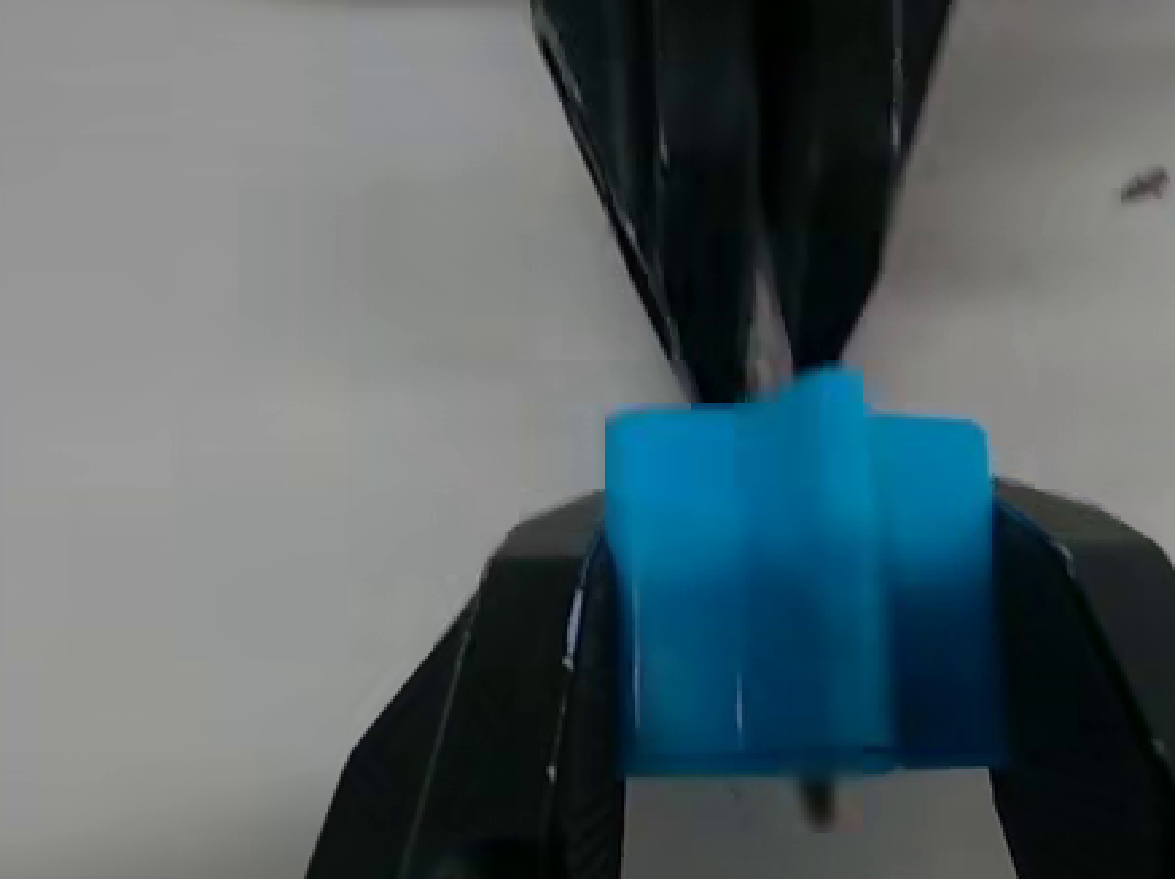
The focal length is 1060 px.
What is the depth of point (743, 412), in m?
0.086
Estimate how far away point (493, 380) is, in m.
0.108
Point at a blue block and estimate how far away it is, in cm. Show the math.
Pixel: (799, 595)
Edges: (790, 386), (821, 777)
Apparent size = √((821 − 790)² + (777 − 386)²) = 392 px
True size ≈ 2.9 cm
Depth = focal length × true size ÷ apparent size = 1060 × 2.9 ÷ 392 = 7.8 cm
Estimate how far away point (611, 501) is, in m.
0.085
